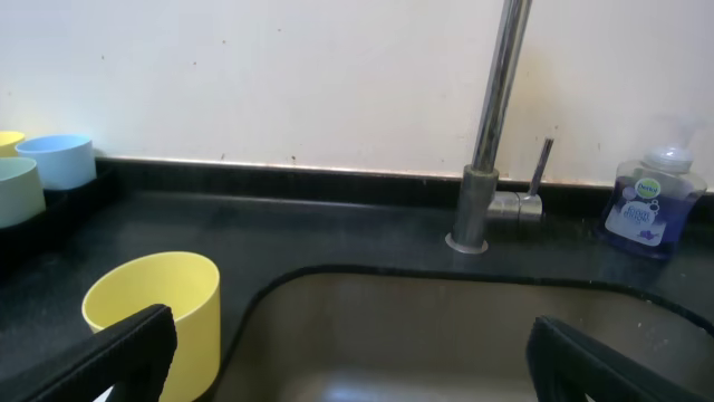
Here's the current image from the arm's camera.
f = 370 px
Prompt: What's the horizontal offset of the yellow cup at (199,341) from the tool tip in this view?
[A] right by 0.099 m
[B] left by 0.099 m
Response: B

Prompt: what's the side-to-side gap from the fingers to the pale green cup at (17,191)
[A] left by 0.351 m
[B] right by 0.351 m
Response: A

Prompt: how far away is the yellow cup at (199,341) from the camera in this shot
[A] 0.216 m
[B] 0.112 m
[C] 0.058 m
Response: A

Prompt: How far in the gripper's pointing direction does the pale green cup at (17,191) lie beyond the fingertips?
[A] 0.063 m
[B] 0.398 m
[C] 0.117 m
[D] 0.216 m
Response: D

